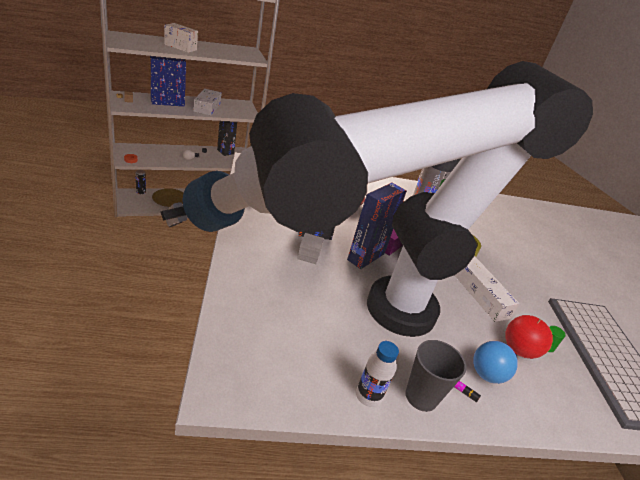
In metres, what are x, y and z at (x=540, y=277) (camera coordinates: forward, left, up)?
(1.093, -0.512, -0.087)

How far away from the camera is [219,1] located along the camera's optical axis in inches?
132.59

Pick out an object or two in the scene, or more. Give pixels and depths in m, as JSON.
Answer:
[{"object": "box", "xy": [375, 224], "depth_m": 0.914}, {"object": "keyboard", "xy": [604, 356], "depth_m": 0.890}]

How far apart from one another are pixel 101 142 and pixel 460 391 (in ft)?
9.685

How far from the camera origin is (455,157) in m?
0.585

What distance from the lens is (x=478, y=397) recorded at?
755mm

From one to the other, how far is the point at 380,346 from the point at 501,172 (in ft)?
1.025

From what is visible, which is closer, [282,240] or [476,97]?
[476,97]

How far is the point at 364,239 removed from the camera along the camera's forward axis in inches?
37.24

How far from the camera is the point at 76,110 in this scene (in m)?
3.342

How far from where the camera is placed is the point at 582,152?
4251mm

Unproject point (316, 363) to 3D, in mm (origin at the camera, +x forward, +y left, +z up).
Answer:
(762, 6, -200)

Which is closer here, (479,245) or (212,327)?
(212,327)

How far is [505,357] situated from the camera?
0.764 metres

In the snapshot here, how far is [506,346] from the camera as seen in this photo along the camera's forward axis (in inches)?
30.76

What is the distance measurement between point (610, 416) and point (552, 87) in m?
0.560

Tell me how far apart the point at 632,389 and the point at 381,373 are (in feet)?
1.638

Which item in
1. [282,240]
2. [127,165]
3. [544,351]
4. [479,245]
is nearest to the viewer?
[544,351]
